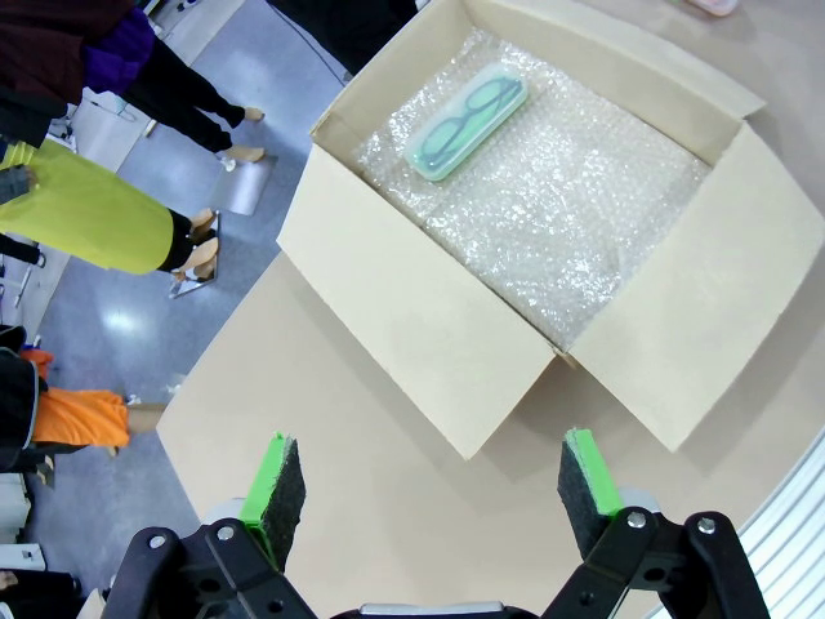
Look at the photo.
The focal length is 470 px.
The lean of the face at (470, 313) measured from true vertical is 67°.
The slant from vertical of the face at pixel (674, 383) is 65°.
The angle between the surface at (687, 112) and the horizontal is 86°.
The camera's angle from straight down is 29°.
